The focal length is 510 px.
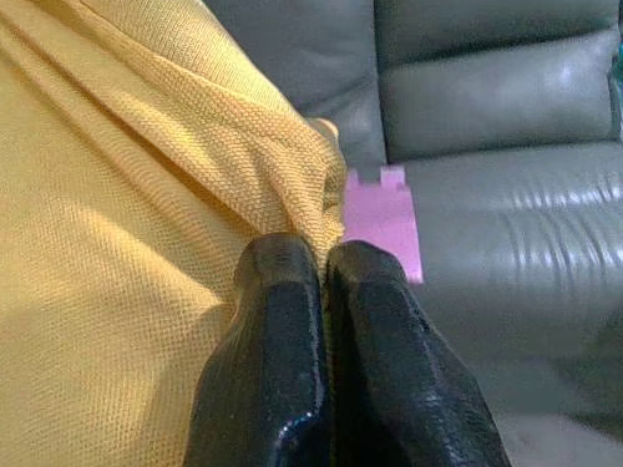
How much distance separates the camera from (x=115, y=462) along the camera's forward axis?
3.13 inches

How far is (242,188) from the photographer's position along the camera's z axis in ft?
0.33

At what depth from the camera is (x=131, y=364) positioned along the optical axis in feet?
0.29

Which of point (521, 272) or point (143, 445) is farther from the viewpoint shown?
point (521, 272)

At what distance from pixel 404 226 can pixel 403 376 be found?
796 millimetres

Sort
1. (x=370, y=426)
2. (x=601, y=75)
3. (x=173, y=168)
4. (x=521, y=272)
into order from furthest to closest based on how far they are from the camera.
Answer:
(x=601, y=75) > (x=521, y=272) > (x=173, y=168) > (x=370, y=426)

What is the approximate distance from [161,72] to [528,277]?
74.8cm

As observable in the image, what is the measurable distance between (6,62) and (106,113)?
0.04 metres

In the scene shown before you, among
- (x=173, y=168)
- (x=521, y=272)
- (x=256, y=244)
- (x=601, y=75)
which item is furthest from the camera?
(x=601, y=75)

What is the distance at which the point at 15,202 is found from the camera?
116mm

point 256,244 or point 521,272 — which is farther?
point 521,272

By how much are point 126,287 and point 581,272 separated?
0.79 m

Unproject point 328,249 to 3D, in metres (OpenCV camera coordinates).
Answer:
(0.003, 0.003, 0.092)

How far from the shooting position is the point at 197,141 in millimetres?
104

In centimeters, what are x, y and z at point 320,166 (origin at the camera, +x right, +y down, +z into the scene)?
(0.2, -1.4, 10.3)

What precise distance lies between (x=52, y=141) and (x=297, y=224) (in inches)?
2.72

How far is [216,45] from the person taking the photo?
0.11m

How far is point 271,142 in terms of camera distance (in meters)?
0.10

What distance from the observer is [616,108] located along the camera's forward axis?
1.05 m

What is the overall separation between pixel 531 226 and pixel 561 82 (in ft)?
1.40

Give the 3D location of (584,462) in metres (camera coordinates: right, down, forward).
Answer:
(0.475, 0.399, 0.901)

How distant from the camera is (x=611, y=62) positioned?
1.05 meters
